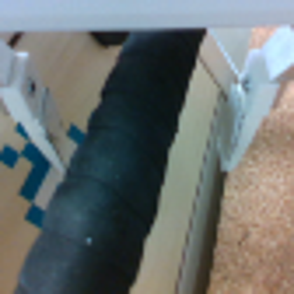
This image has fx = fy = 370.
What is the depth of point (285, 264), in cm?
22.2
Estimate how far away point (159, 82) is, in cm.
13.3
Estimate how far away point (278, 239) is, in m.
0.233
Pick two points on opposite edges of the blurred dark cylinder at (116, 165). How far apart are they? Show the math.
True size ≈ 3.0 cm
Opposite edges: (77, 152), (163, 181)
Size in pixels = √((163 - 77)² + (181 - 152)²) = 91 px
